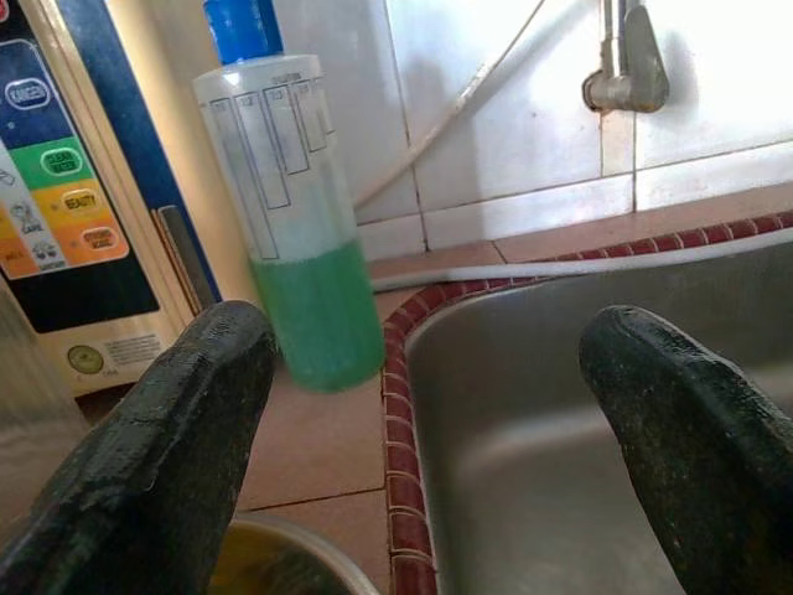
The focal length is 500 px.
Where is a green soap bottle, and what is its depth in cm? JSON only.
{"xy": [304, 236], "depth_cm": 24.1}
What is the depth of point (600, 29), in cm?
37.9
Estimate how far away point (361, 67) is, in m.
0.384
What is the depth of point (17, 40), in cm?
20.5
